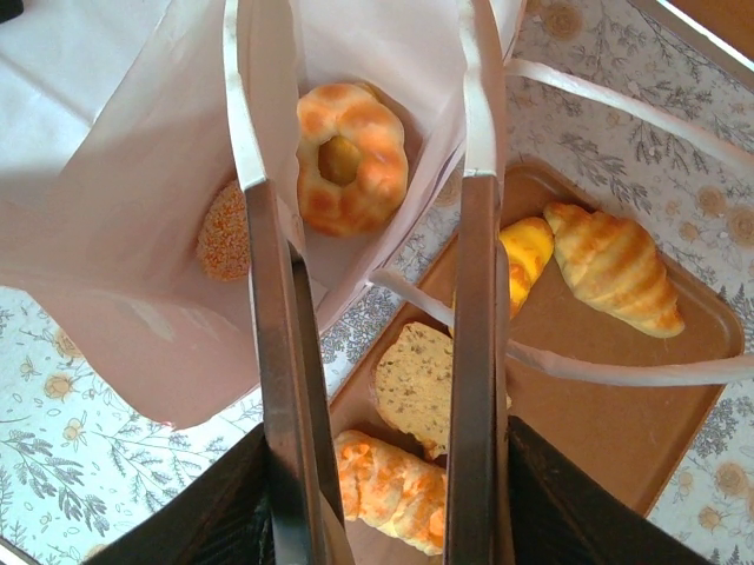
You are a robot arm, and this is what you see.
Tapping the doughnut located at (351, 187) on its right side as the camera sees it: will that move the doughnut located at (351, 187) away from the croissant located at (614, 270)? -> yes
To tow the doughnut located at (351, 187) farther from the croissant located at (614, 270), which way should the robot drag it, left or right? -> left
